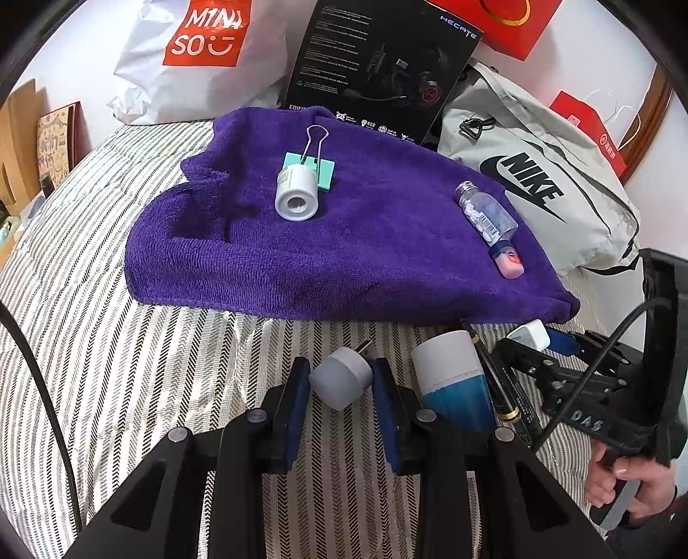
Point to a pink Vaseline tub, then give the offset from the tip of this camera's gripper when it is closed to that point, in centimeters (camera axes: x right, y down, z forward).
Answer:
(510, 262), offset (16.4, -6.9, 8.5)

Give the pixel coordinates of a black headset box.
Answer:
[379,69]

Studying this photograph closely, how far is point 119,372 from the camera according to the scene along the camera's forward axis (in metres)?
0.093

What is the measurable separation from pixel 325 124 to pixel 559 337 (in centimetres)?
30.1

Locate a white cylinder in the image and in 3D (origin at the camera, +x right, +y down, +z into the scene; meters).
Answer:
(297, 196), at (-0.027, -0.065, 0.159)

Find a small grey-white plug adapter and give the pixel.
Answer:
(342, 379)

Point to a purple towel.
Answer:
(327,250)

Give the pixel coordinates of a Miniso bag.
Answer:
[202, 56]

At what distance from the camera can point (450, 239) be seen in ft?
0.739

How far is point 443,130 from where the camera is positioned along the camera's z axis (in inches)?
12.54

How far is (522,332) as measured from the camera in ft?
0.543

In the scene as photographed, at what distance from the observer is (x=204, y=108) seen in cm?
21.8

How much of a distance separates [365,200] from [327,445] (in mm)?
187

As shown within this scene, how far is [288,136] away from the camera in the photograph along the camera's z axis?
22.0 cm

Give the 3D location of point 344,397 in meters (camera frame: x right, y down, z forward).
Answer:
(0.002, 0.042, 0.106)

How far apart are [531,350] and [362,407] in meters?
0.125

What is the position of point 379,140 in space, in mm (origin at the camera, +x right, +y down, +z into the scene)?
(43, -172, 249)

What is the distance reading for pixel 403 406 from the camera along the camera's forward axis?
82 millimetres

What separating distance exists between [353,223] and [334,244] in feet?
0.100

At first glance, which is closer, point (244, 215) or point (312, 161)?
point (244, 215)

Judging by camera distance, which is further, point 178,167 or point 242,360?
point 178,167

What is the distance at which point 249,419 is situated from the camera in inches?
2.89

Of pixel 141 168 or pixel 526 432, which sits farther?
pixel 141 168
